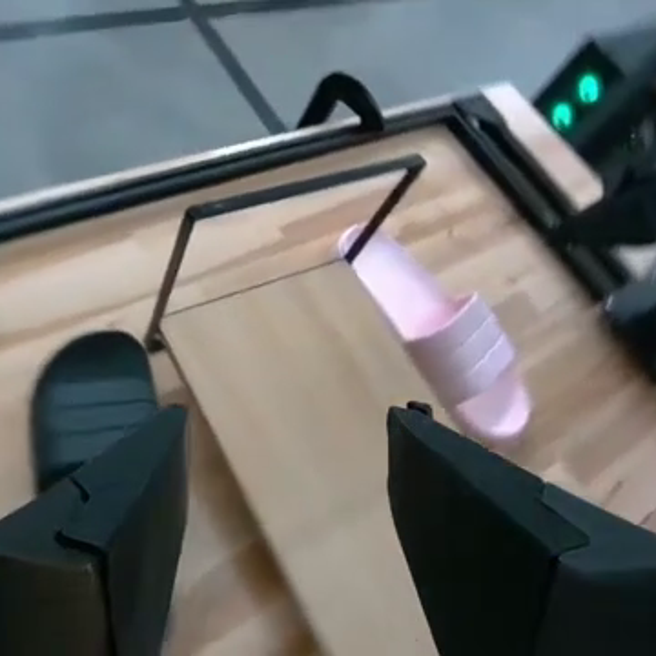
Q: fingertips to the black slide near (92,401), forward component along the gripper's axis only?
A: 28cm from the fingertips.
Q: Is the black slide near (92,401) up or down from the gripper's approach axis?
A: The gripper should go down.
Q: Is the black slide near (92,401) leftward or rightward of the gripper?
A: Left, judging by the image.
